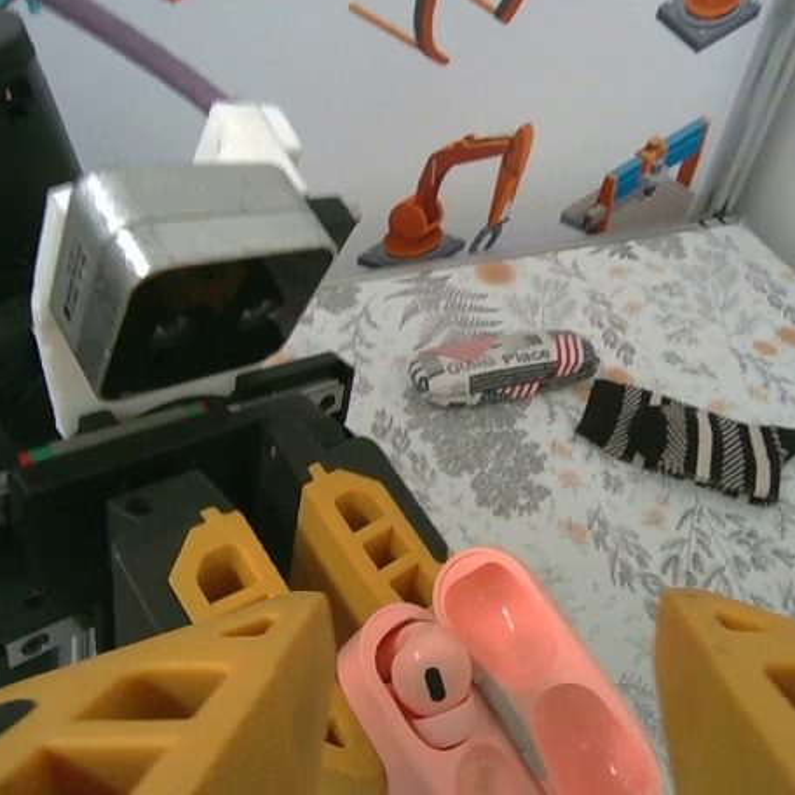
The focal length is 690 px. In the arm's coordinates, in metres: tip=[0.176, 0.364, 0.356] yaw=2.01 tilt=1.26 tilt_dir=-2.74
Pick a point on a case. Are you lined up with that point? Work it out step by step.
Case: pixel (532, 699)
Going straight down, the gripper lands at: (463, 744)
Offset right in the image ≈ 0.013 m
Offset up in the image ≈ 0.008 m
Image right, in the arm's axes = (cos(yaw), sin(yaw)) = (cos(2.01), sin(2.01)) = (-0.425, 0.905)
Image up, in the arm's axes = (-sin(yaw), cos(yaw)) = (-0.905, -0.425)
Move = offset right * image right + offset up * image up = 0.013 * (-0.425, 0.905) + 0.008 * (-0.905, -0.425) = (-0.013, 0.008) m
Goal = tip + move = (0.176, 0.364) + (-0.013, 0.008) = (0.163, 0.372) m
Length of the move = sqrt((-0.013)^2 + 0.008^2) = 0.015 m
Lined up (within 0.02 m)? 0.015 < 0.02, so yes
